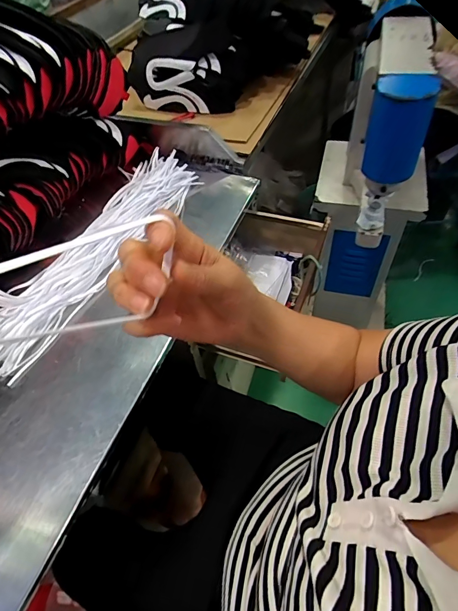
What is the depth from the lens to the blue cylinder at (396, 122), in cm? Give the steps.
Edges: (410, 74), (388, 184)
Real span across the line of sight ≈ 18.7 cm
Span in pixels = √((410 - 388)² + (184 - 74)²) = 112 px
Focal length ≈ 370 px
Depth = focal length · real span / span in pixels = 370 · 18.7 / 112 = 61.8 cm
